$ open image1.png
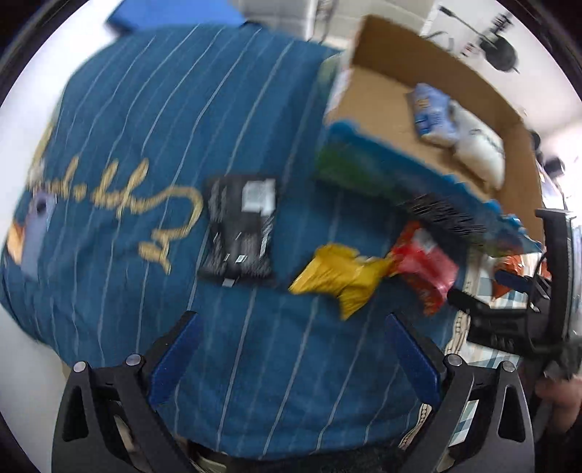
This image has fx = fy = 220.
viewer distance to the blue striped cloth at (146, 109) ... 0.23 m
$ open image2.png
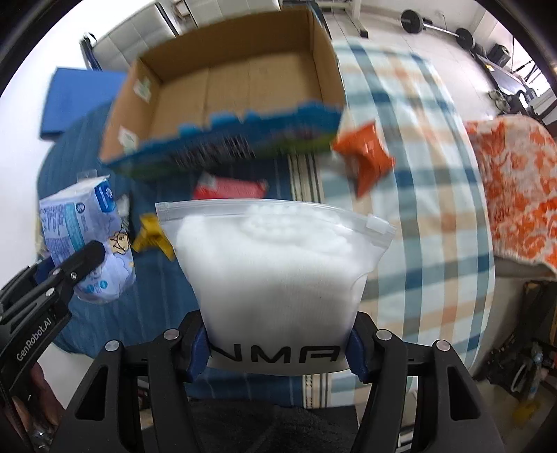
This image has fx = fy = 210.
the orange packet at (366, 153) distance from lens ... 0.23 m
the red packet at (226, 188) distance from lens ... 0.27 m
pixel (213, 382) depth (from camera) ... 0.28 m
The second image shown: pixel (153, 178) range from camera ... 0.31 m
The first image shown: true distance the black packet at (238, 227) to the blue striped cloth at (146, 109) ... 0.25 m
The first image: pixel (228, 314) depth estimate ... 0.23 m
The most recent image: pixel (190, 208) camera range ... 0.10 m
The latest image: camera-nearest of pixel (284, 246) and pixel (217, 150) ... Pixel (284, 246)
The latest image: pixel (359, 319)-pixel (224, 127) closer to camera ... Pixel (359, 319)
